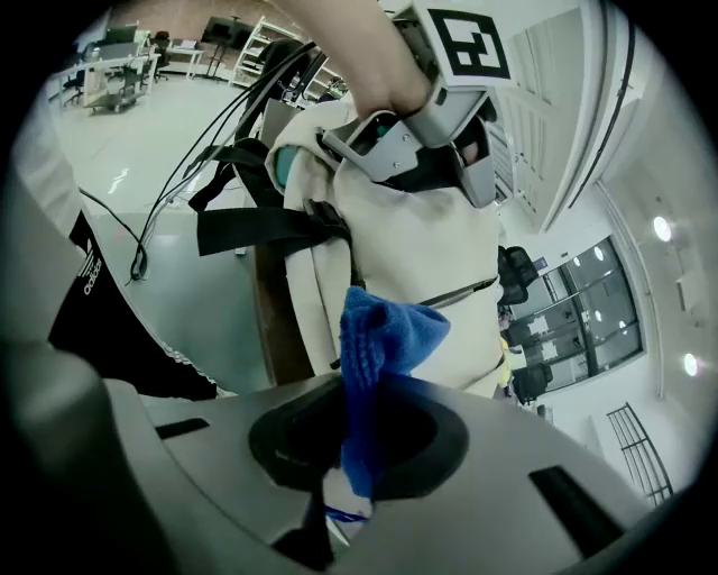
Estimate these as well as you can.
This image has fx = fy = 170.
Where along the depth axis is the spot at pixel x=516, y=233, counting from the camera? About 377.0 centimetres.
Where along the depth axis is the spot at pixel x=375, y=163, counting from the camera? About 12.2 centimetres.
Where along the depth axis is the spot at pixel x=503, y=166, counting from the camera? About 132.4 centimetres.
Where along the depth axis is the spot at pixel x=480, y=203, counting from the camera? About 16.0 centimetres.
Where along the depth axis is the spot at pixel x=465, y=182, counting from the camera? About 14.1 centimetres.
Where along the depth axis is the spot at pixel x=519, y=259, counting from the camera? About 104.4 centimetres.
